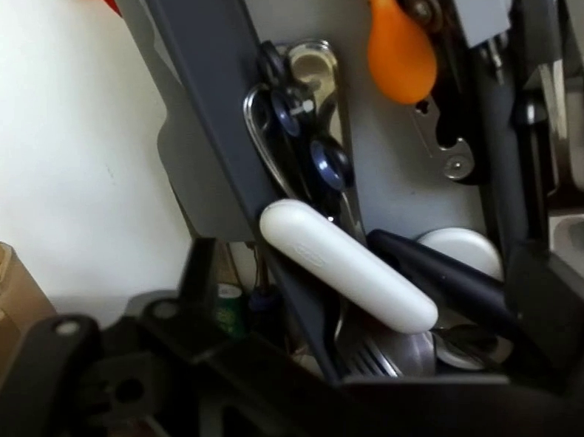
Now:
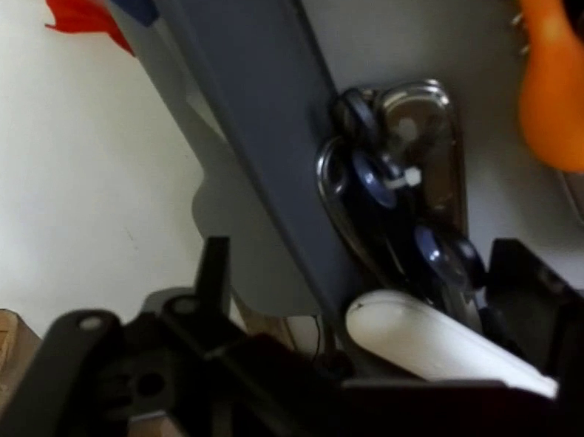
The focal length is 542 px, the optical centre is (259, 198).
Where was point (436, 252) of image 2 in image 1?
[324, 163]
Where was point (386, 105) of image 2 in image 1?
[290, 55]
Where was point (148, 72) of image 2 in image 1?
[129, 28]
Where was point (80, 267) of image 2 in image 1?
[67, 202]
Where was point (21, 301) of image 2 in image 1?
[16, 234]
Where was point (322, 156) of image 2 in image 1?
[248, 96]
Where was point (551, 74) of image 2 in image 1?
[384, 30]
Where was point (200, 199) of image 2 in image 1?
[163, 135]
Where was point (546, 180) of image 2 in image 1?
[410, 125]
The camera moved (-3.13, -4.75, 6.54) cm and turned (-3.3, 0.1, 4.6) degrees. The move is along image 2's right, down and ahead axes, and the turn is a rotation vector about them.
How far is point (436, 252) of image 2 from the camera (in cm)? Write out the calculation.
In image 1: (324, 163)
Lens distortion: small
Corrected for the turn = (324, 163) rotated by (3.3, -0.1, -4.6) degrees = (319, 126)
Parallax in y = 126 - 252 = -126 px
Pixels from centre = 126 - 198 = -72 px
Depth = (focal length · move down - pixels from centre · move ahead) / parallax = (542 · (-4.75) - (-72) · 6.54) / (-126) = (-2574.5 - (-470.88)) / (-126) = -2103.62 / (-126) = 16.7 cm
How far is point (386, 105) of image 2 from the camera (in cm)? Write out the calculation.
In image 1: (290, 55)
Lens distortion: small
Corrected for the turn = (290, 55) rotated by (3.3, -0.1, -4.6) degrees = (277, 19)
Parallax in x = 277 - 386 = -109 px
Pixels from centre = 277 - 259 = 18 px
Depth = (focal length · move right - pixels from centre · move ahead) / parallax = (542 · (-3.13) - 18 · 6.54) / (-109) = (-1696.46 - 117.72) / (-109) = -1814.18 / (-109) = 16.6 cm
